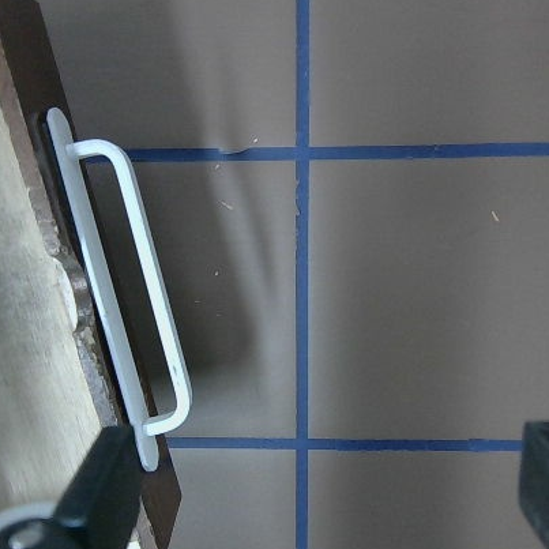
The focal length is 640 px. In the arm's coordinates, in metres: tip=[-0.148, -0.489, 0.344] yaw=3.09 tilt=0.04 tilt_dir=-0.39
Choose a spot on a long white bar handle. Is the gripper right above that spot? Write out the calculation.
Long white bar handle: at (70, 153)
Where the gripper would land: (323, 249)
Error right in the picture ≈ -0.134 m
Error up in the picture ≈ 0.073 m
Picture right, in the arm's axes = (cos(yaw), sin(yaw)) = (cos(3.09), sin(3.09)) = (-0.999, 0.052)
Picture up, in the arm's axes = (-sin(yaw), cos(yaw)) = (-0.052, -0.999)
Move = error right × picture right + error up × picture up = -0.134 × (-0.999, 0.052) + 0.073 × (-0.052, -0.999) = (0.130, -0.080) m
New position = tip + move = (-0.148, -0.489) + (0.130, -0.080) = (-0.018, -0.569) m
Length of the move = √(0.130² + (-0.080)²) = 0.153 m
Lined up (within 0.02 m)? 0.153 ≥ 0.02, so no
